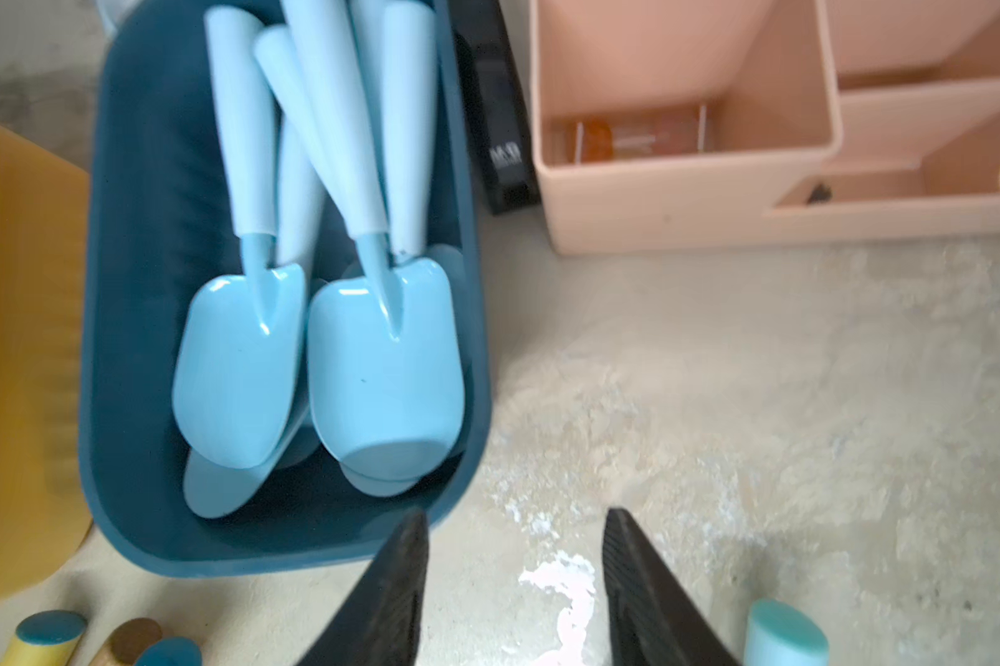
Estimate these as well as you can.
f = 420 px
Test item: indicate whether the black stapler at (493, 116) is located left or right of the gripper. Left.
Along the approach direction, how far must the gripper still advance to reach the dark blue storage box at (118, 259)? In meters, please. 0.109 m more.
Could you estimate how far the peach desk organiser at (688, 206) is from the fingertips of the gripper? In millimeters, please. 117 mm away.
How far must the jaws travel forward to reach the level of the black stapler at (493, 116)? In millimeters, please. Roughly 151 mm.
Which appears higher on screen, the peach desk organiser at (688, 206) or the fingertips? The peach desk organiser at (688, 206) is higher in the shot.
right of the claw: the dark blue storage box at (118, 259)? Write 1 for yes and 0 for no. 0
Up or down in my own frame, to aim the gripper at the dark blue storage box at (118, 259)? Move up.
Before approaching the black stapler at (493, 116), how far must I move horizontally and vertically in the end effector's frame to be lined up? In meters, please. You'd move 0.012 m to the left and 0.074 m up.
